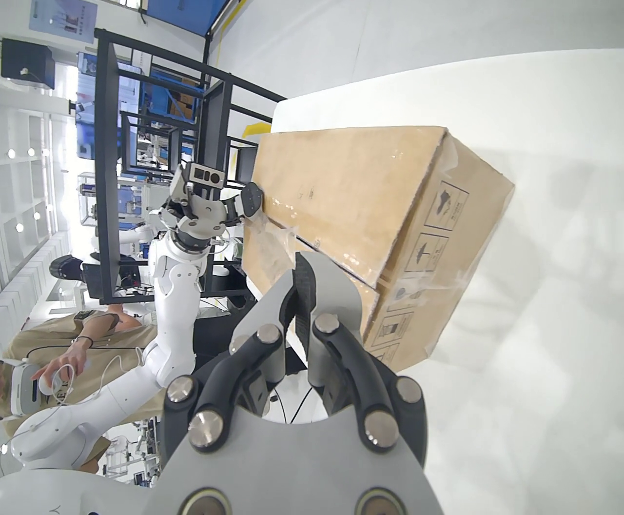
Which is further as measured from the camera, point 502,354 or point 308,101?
point 308,101

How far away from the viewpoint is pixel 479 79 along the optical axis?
0.833 ft

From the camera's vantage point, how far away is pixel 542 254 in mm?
218

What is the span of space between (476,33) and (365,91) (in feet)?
2.545

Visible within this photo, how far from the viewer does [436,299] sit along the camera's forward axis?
25.3 centimetres

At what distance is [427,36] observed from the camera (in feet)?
2.804

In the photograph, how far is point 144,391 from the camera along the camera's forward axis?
0.541 meters

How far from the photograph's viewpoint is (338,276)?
0.099 m

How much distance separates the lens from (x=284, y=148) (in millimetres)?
322

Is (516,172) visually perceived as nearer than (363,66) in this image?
Yes

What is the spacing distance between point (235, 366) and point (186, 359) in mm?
611

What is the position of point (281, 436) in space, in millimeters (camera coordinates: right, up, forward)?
(-6, -45, 59)

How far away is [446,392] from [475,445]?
64mm

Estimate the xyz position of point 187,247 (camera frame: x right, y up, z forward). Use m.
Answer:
(-0.204, 0.019, 0.406)

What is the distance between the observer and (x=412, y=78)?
1.062 feet

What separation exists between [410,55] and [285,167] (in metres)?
1.048

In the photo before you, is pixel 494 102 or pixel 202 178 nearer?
pixel 494 102

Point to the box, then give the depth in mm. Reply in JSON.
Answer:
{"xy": [360, 194], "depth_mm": 211}
